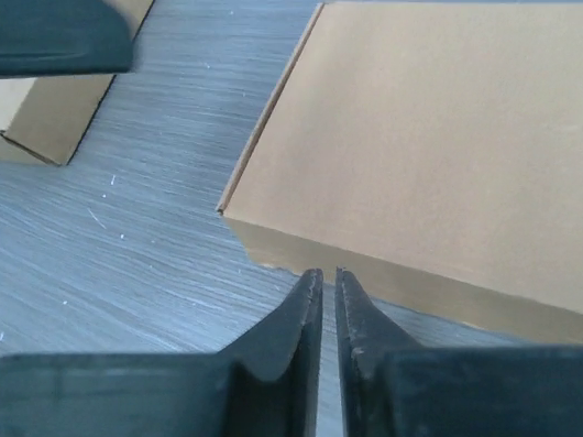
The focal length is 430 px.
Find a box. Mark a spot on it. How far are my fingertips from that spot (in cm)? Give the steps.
Where the fingertips would meet: at (325, 277), depth ≈ 14.9 cm
Box: at (485, 159), depth ≈ 23.0 cm
Ahead = object depth − fingertip depth = 23.0 − 14.9 = 8.1 cm
Right of the fingertips ≈ 8.4 cm
Down from the fingertips ≈ -5.3 cm
Straight-line distance = √(ahead² + right² + down²) = √(8.1² + 8.4² + (-5.3)²) = 12.8 cm
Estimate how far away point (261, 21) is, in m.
0.433
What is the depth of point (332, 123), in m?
0.272
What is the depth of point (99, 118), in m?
0.456
